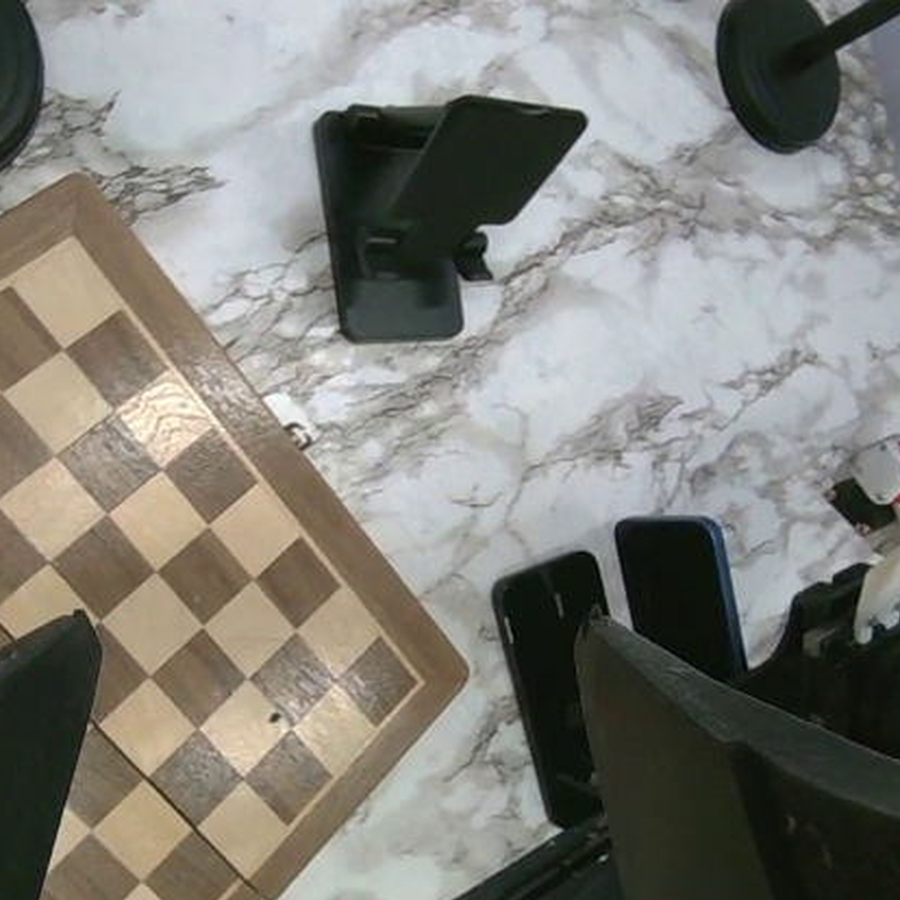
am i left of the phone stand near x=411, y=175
Yes
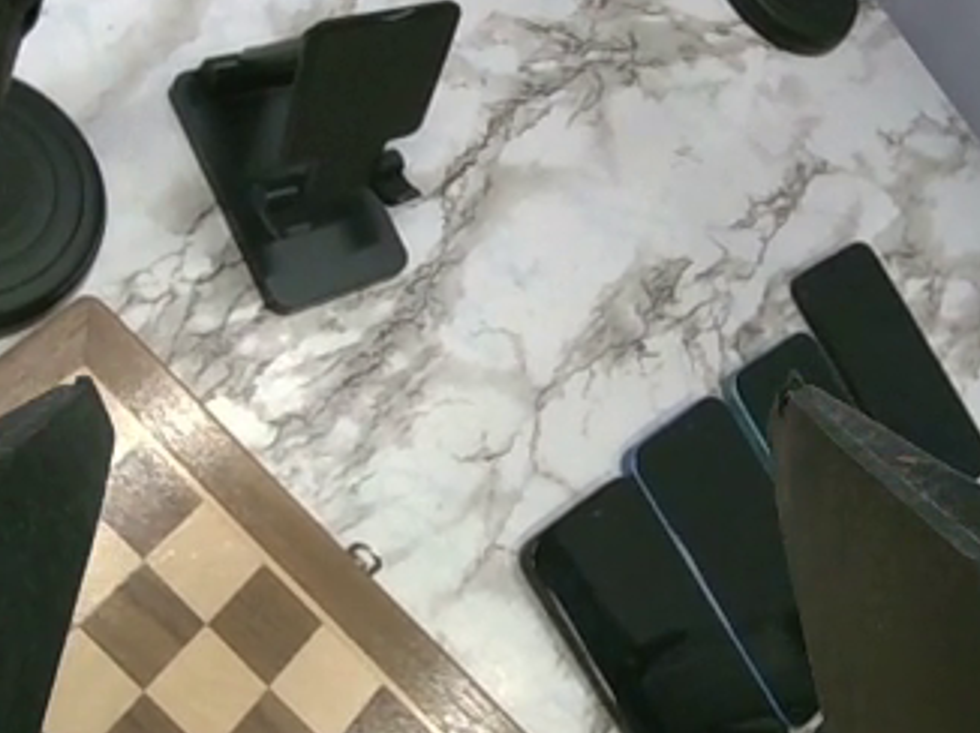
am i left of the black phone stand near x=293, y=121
No
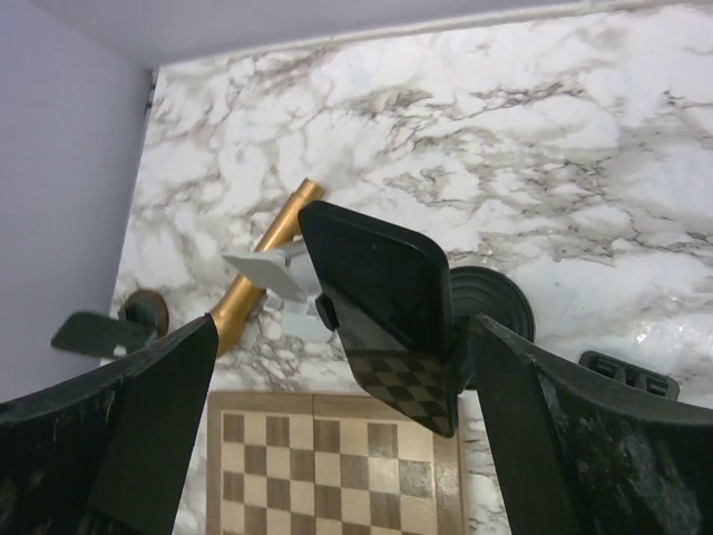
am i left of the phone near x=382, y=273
Yes
